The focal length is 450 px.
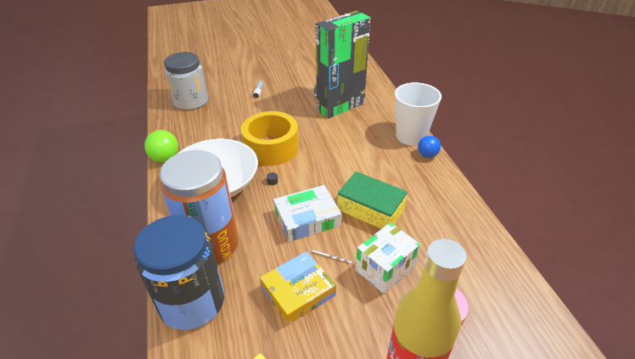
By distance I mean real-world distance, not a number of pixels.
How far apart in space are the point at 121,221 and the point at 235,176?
4.400 ft

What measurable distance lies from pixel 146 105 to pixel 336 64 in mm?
2020

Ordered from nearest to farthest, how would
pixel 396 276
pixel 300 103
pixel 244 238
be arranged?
pixel 396 276
pixel 244 238
pixel 300 103

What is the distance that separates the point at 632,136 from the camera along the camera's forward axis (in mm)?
2308

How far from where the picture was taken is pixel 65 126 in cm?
242.5

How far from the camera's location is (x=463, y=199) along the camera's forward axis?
0.73 meters

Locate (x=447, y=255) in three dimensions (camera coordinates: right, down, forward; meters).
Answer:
(0.104, 0.060, 0.357)

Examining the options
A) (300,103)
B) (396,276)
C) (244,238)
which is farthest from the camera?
(300,103)

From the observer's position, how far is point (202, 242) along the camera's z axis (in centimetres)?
50.3

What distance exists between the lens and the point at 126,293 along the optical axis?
163.8cm

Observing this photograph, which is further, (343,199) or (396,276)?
(343,199)

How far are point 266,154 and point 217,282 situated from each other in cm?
28.6

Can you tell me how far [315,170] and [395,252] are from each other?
0.25m

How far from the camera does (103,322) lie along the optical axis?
1549 mm

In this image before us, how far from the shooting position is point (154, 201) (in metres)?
0.73

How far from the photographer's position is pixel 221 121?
35.47 inches

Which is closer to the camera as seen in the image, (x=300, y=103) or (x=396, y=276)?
(x=396, y=276)

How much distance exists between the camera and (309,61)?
1.08 m

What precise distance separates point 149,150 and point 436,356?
578mm

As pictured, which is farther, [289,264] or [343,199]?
[343,199]

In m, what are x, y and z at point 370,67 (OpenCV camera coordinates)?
(0.125, -0.263, 1.059)

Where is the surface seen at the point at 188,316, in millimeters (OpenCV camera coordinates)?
(-155, 165, 538)

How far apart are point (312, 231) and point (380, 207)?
10.7 centimetres
